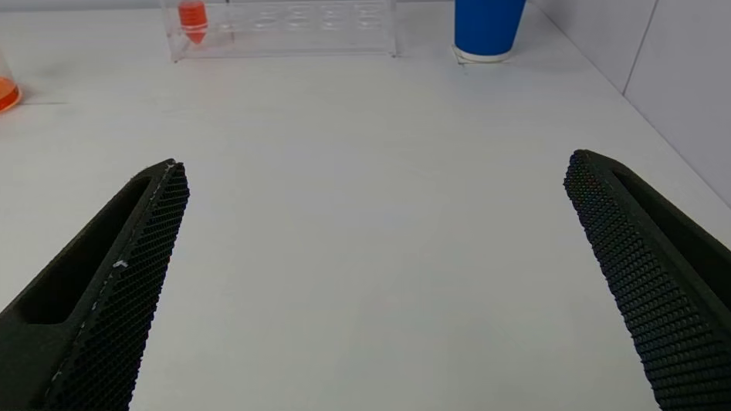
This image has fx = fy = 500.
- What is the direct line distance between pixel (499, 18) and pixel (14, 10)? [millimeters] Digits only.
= 635
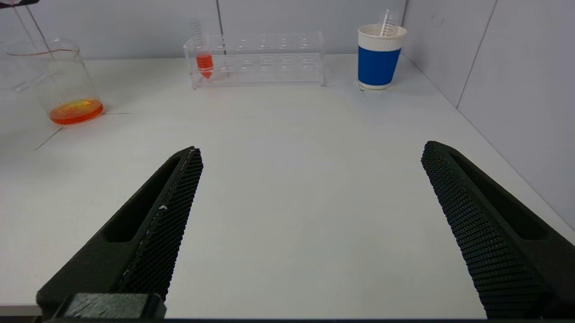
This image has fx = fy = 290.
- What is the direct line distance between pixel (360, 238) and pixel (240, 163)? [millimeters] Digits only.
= 165
